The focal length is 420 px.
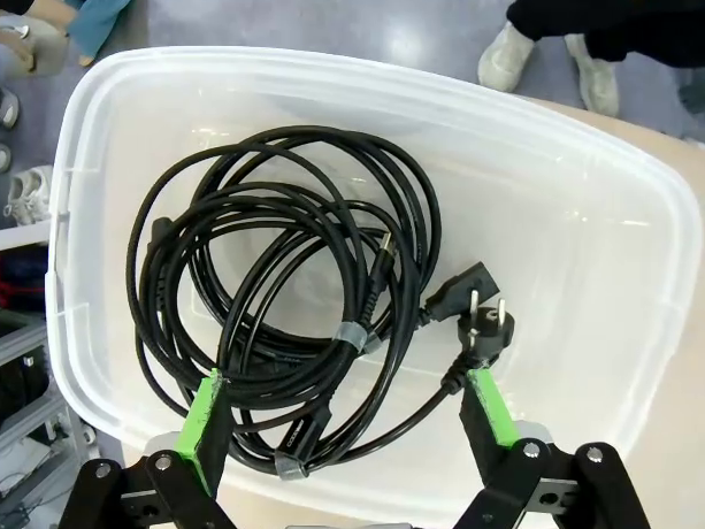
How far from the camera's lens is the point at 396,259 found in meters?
0.240

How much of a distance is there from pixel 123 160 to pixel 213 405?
172 mm

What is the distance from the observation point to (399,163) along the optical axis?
25.8 centimetres

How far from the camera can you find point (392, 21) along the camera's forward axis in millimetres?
992

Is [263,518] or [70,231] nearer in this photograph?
[70,231]

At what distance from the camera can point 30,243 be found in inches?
42.59

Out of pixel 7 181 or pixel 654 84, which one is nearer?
pixel 654 84

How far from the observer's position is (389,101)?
0.571ft

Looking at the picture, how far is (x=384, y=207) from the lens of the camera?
0.266m

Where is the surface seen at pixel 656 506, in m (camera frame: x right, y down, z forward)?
(0.331, 0.259, 0.308)

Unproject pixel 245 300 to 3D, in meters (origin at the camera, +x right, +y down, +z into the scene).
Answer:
(-0.061, 0.020, 0.231)

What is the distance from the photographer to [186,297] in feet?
0.948

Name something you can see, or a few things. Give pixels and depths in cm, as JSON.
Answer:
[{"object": "two-pin power plug", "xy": [482, 323], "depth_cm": 24.3}]

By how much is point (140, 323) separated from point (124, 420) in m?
0.060

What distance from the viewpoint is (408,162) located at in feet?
0.816

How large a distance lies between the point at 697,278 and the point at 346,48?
1007 millimetres

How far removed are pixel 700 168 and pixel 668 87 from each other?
1084 millimetres

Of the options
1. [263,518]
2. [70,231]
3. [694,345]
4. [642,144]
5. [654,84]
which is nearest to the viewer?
[70,231]
